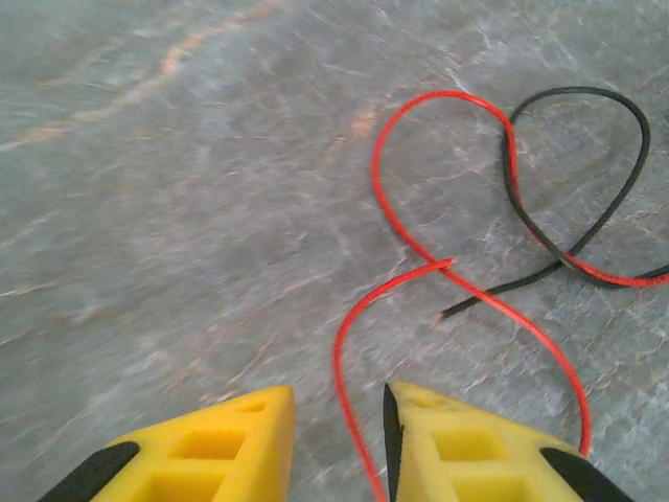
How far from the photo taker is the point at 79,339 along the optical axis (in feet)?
0.57

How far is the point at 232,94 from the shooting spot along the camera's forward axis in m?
0.22

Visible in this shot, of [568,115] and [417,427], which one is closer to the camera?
[417,427]

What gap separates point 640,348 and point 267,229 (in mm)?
173

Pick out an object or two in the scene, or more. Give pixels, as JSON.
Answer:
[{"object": "red cable", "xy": [338, 356]}, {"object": "black cable", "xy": [580, 91]}]

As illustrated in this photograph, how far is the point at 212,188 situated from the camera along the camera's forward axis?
0.20m

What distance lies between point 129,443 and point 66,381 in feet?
0.42

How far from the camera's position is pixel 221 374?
169 mm

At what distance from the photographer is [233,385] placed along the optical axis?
16.8cm

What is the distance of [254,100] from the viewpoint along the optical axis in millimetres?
219

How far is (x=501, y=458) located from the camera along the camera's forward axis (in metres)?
0.06

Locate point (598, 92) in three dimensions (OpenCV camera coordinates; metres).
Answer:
(0.148, -0.087, 0.223)

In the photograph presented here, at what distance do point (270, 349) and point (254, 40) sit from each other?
17.4 cm

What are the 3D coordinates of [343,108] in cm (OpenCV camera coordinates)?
(0.7, -7.6, 21.8)

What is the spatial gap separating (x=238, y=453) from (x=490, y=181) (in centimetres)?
18.2

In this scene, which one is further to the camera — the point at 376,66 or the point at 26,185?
the point at 376,66

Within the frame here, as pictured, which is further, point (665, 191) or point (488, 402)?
point (665, 191)

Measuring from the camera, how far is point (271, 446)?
74mm
